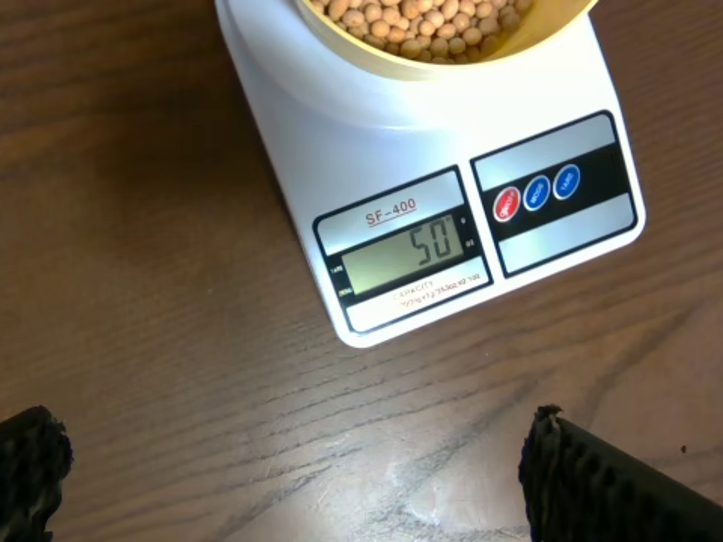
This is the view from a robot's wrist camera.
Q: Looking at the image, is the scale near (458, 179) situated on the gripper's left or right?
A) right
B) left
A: A
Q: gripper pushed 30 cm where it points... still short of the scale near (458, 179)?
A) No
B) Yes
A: A
